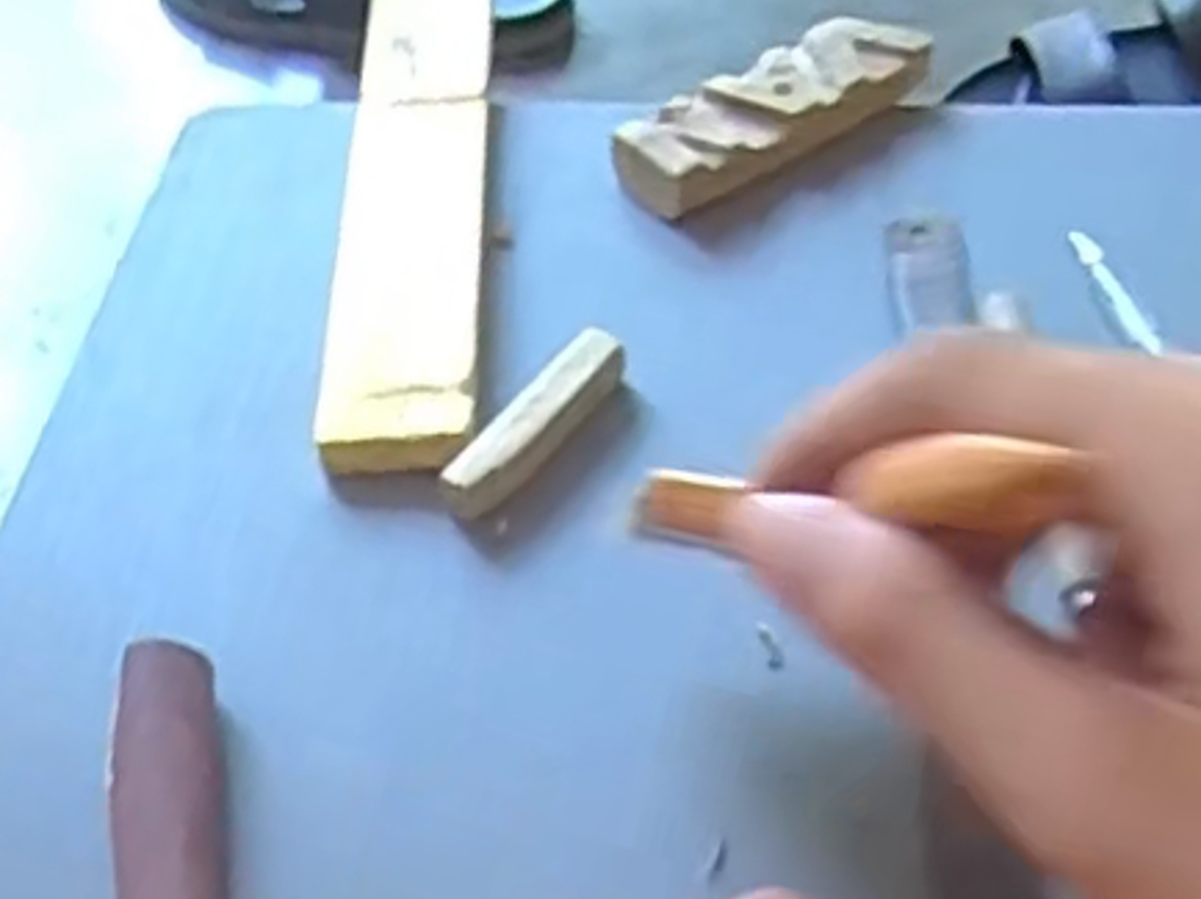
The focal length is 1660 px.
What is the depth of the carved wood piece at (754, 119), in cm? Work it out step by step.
Edge pixels: (622, 189), (925, 33)
True size ~ 10.6 cm
Size in the image = sqrt((925 - 622)**2 + (189 - 33)**2) = 341 px
Distance from the camera = focal length * true size / size in the image = 1660 * 10.6 / 341 = 51.6 cm
